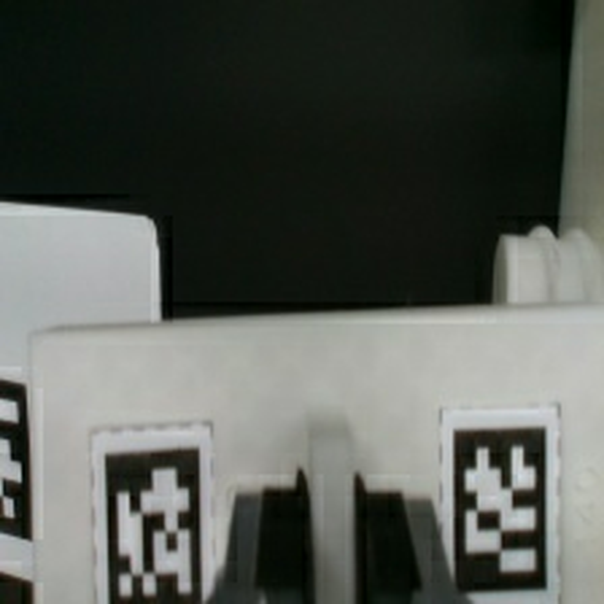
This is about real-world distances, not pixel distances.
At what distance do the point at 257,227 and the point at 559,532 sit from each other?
4.74 inches

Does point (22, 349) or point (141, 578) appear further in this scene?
point (22, 349)

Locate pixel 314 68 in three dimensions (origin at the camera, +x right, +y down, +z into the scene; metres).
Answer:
(0.003, -0.050, 0.166)

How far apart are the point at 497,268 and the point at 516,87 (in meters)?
0.044

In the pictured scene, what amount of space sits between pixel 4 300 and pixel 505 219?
22.5 cm

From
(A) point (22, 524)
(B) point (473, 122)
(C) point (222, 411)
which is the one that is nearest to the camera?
(C) point (222, 411)

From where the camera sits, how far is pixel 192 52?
17.5cm

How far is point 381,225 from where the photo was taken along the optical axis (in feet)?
0.551

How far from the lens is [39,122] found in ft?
0.633

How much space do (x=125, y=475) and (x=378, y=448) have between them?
65 millimetres

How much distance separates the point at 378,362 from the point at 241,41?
101 mm

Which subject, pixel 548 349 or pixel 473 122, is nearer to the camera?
pixel 548 349

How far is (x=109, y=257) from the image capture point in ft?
0.631

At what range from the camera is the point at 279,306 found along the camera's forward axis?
18.0 centimetres

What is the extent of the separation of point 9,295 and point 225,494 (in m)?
0.156

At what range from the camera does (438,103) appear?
0.522 feet

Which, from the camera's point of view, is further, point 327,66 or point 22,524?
point 22,524

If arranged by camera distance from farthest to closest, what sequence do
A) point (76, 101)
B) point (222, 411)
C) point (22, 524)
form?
point (22, 524), point (76, 101), point (222, 411)

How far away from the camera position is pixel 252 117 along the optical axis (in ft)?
0.568

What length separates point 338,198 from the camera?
0.170m

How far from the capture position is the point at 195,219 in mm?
183

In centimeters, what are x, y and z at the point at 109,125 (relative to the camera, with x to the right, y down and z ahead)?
(-8.6, -4.2, 18.6)

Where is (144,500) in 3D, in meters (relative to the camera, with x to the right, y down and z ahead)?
(-0.041, 0.029, 0.109)
